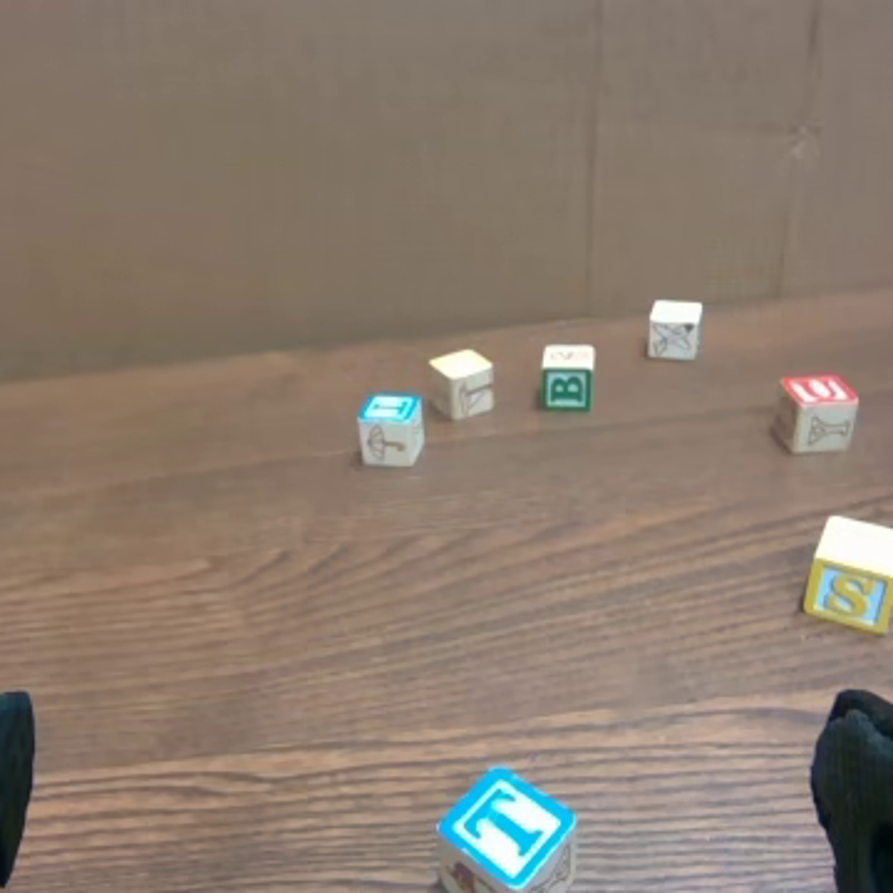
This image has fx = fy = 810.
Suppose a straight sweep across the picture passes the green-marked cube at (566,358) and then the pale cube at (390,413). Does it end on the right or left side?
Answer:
left
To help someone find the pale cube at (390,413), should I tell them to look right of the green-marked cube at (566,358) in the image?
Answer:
no
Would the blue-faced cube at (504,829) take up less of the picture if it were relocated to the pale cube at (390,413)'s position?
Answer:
yes
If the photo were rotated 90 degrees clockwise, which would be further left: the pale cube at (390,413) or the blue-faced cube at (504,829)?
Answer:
the blue-faced cube
